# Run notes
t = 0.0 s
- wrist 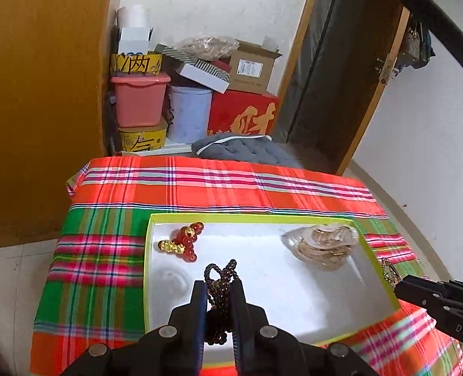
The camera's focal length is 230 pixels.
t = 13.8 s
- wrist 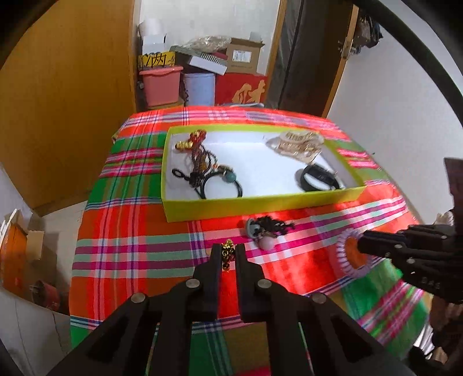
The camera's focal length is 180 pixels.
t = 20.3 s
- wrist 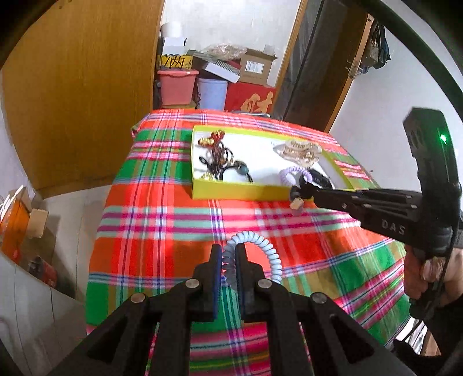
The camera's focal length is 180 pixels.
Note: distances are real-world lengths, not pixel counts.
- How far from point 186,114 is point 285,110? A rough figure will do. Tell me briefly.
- The distance is about 174 centimetres.
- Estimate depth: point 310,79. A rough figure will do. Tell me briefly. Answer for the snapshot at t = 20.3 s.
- Point 310,79 sits about 147 centimetres away.
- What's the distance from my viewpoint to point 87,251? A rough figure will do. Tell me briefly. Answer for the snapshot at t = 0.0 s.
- Maybe 20 centimetres.
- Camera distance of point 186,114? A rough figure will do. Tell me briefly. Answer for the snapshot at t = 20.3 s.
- Roughly 39 centimetres.
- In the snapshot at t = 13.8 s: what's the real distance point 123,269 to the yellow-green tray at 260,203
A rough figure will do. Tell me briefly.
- Roughly 15 centimetres in a straight line.
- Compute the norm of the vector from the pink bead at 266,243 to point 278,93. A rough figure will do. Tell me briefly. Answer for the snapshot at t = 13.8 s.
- Around 193 centimetres, point to point.
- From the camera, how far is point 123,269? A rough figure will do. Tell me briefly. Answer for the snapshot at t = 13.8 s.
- It's about 13 centimetres away.
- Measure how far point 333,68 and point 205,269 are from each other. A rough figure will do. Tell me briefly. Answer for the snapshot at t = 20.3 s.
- Looks like 229 centimetres.
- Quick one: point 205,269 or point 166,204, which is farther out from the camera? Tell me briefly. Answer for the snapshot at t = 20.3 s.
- Point 166,204 is the farther one.
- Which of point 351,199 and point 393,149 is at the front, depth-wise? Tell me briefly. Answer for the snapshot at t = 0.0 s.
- Point 351,199, I think.
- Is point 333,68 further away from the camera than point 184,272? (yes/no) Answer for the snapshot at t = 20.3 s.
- yes
